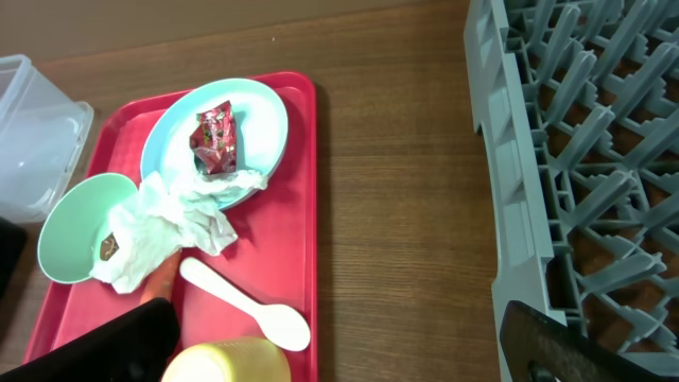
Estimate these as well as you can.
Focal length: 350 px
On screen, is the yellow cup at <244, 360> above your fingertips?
no
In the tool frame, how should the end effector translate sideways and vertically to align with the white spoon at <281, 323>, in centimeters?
left by 4.8, down by 15.8
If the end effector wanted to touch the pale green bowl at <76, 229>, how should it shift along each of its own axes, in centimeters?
left by 29.1, down by 12.7, forward by 25.3
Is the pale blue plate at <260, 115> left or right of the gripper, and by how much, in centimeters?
left by 9.3
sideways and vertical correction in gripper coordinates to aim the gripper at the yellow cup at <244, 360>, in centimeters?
left by 6.5, down by 13.8
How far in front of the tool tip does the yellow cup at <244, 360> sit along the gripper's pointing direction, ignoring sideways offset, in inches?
3.8
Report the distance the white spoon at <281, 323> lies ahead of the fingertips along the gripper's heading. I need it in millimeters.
151
